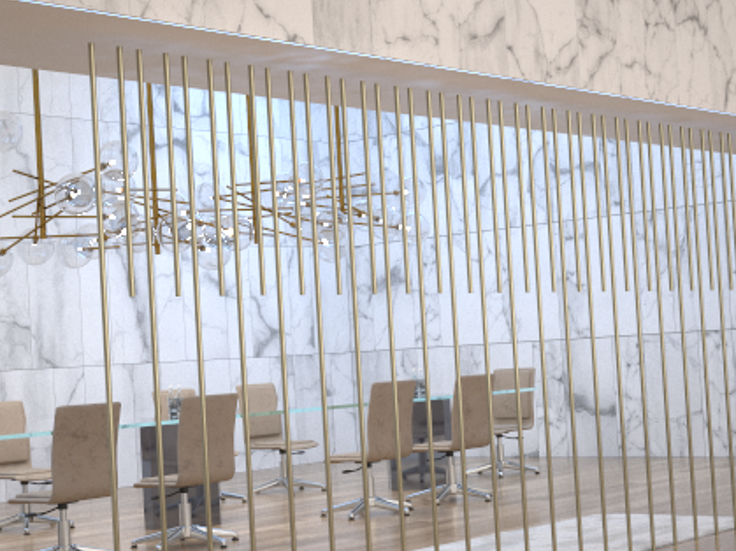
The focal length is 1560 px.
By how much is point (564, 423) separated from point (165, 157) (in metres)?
5.09

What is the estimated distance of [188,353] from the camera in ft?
54.4

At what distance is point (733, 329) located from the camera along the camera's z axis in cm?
1523

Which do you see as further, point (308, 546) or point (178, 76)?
point (308, 546)

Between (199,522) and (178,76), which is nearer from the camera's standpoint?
(178,76)

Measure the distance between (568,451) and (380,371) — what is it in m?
2.73

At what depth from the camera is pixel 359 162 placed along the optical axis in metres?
18.4

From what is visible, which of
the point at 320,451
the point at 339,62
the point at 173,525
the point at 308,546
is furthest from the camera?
the point at 320,451

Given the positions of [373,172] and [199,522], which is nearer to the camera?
[199,522]

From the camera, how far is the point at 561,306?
16.5 meters

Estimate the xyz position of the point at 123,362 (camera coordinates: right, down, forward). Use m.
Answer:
(-2.50, 0.89, 15.91)

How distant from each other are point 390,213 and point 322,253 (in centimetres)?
65

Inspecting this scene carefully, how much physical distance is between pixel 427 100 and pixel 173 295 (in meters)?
9.29

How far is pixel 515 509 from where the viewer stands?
37.5ft

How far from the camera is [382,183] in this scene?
724 centimetres

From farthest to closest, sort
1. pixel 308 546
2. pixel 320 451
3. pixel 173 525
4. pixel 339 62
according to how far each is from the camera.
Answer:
pixel 320 451 → pixel 173 525 → pixel 308 546 → pixel 339 62

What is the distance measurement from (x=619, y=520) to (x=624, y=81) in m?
3.26

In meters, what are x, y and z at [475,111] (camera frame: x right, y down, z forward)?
(0.59, -0.90, 8.61)

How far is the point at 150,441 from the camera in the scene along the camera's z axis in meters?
11.5

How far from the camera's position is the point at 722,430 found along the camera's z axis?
1529cm

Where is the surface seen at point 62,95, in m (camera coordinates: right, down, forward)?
(-3.06, -1.80, 15.58)

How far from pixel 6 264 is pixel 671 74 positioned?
16.8 ft

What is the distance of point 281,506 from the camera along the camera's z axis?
41.8 feet
